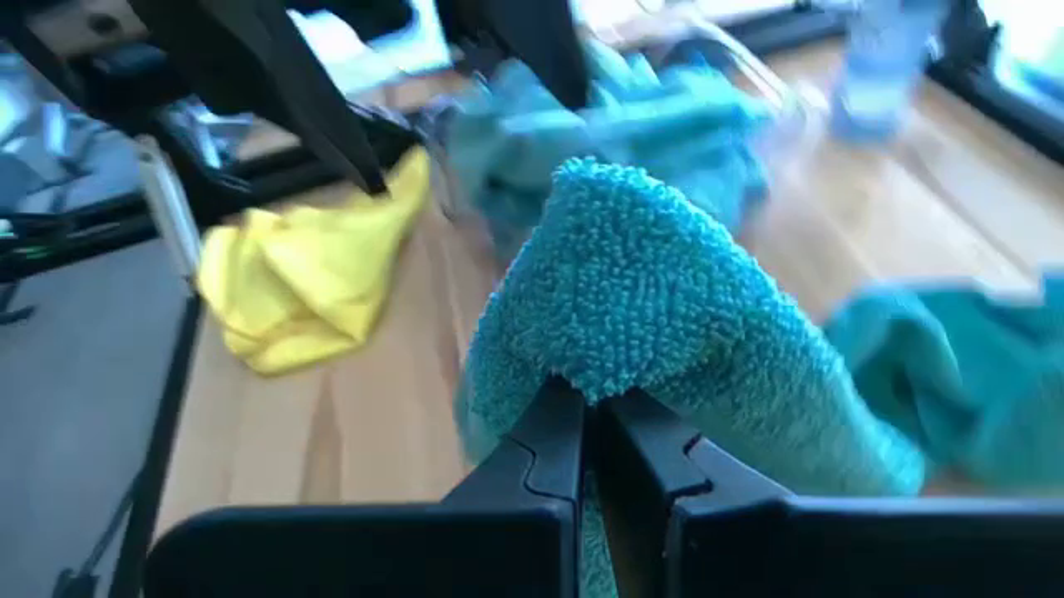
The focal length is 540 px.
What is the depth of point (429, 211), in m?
0.530
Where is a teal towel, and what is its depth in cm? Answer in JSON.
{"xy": [670, 122], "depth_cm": 34.4}
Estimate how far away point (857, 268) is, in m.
0.402
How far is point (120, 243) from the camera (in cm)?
58.7
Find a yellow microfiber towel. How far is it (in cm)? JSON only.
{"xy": [293, 279], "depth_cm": 45.2}
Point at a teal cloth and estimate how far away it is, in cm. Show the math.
Pixel: (951, 351)
Edges: (945, 288), (945, 465)
Size in the image = 465 - 288 = 177 px
True size ~ 10.3 cm
Depth = focal length * true size / size in the image = 540 * 10.3 / 177 = 31.4 cm
